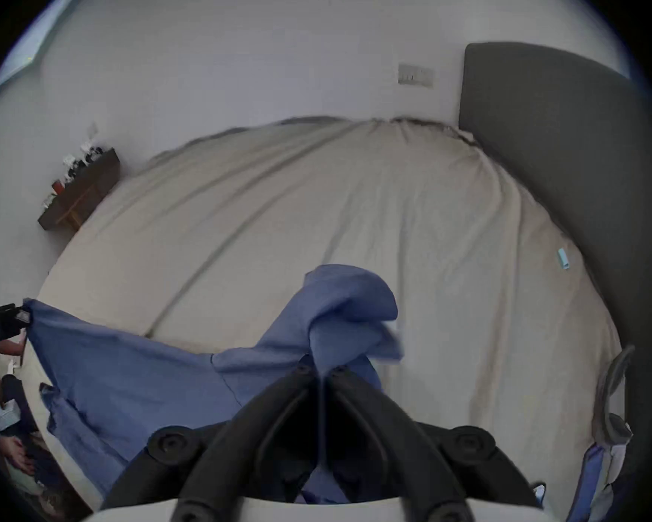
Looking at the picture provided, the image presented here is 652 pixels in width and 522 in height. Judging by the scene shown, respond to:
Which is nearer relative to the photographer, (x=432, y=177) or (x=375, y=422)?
(x=375, y=422)

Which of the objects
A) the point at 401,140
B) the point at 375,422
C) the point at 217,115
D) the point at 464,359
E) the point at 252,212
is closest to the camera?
the point at 375,422

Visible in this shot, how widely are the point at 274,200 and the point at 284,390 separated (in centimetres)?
40.5

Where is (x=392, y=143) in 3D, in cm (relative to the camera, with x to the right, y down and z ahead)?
(22.6, -39.9, 63.2)

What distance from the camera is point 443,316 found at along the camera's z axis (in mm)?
238

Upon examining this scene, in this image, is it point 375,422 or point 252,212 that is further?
point 252,212

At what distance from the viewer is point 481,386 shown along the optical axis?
0.566 ft

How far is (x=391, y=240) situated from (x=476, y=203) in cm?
26.5

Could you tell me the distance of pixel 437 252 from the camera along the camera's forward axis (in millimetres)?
307

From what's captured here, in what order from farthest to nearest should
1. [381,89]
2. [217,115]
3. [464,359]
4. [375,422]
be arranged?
[217,115], [381,89], [464,359], [375,422]

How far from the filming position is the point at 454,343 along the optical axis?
0.701 feet

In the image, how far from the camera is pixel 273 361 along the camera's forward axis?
19.5cm

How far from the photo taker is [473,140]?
685 millimetres

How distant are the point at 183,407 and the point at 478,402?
0.337 metres

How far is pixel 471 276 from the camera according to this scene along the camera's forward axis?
0.272 metres

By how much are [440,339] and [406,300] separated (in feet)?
0.220

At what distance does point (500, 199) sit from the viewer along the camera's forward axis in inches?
15.84

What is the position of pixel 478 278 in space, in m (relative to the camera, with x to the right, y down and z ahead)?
(0.231, 0.024, 0.269)

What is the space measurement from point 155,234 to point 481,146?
3.887 feet

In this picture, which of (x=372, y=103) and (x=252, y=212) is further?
(x=372, y=103)

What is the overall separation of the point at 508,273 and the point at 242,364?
40.7 cm

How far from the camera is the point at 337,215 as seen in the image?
377mm

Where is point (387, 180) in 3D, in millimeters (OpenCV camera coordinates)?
(142, -184, 455)
